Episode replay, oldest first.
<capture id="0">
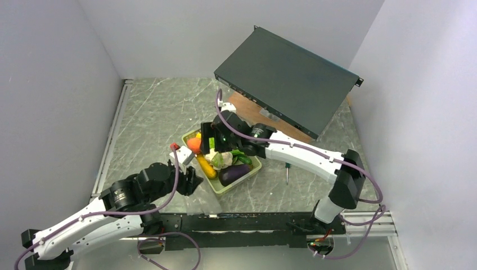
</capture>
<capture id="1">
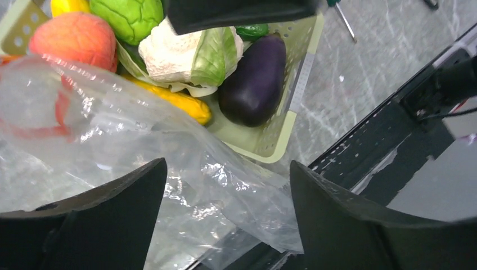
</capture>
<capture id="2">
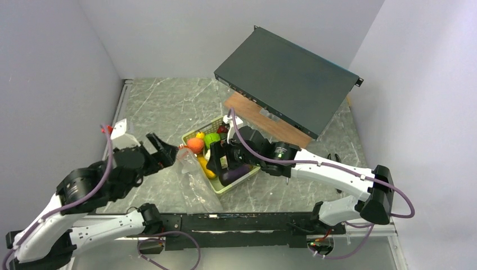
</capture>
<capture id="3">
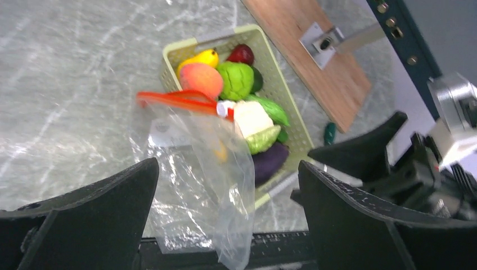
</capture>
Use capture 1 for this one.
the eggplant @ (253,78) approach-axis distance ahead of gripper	14.6 centimetres
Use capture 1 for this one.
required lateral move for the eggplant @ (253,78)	right
